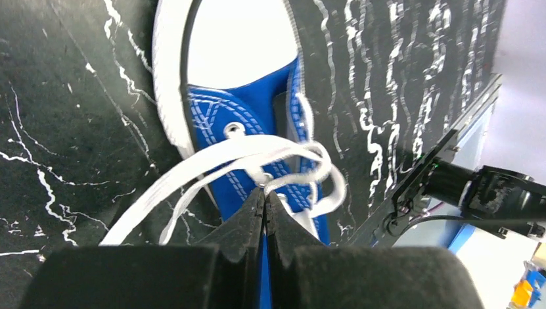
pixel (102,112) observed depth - 5 inches.
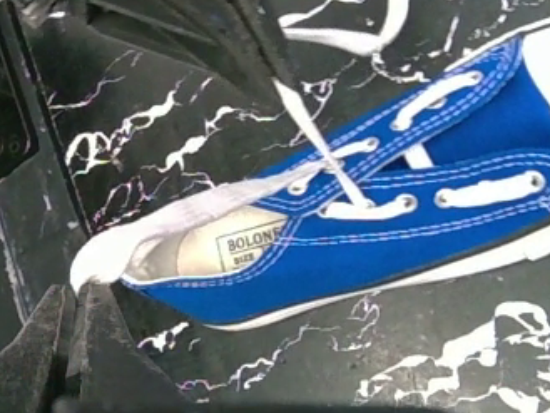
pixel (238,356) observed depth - 16 inches.
